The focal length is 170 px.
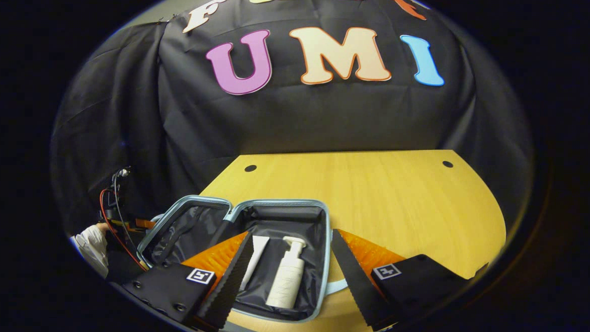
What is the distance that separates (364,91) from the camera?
1.724 feet

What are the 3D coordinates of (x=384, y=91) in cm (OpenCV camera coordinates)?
(36.2, -33.9, 50.5)

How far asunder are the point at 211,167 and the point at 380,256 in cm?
91.7

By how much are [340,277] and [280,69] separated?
2.404ft

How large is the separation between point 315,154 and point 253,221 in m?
0.459

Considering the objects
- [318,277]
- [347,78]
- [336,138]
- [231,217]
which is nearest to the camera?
[318,277]

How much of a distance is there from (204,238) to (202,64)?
0.785 m

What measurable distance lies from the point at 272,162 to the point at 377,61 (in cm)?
68.4

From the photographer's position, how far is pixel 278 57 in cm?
48.2

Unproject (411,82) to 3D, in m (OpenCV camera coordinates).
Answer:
(0.494, -0.399, 0.450)

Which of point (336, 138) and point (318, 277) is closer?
point (318, 277)

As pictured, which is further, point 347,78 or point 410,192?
point 347,78

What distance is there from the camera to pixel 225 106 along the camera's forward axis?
2.039 feet

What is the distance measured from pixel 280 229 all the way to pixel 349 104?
0.557m

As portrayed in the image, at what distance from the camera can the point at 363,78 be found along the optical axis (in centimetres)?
49.4

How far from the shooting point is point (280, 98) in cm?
58.5

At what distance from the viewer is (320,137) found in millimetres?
672

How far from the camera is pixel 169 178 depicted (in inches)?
28.40

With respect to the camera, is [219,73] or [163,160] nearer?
[219,73]

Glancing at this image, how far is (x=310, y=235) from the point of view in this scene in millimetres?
327

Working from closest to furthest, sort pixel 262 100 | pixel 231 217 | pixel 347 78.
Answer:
pixel 231 217, pixel 347 78, pixel 262 100

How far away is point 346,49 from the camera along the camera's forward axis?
0.436 m

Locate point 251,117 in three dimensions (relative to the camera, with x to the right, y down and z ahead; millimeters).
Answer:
(-186, -235, 647)
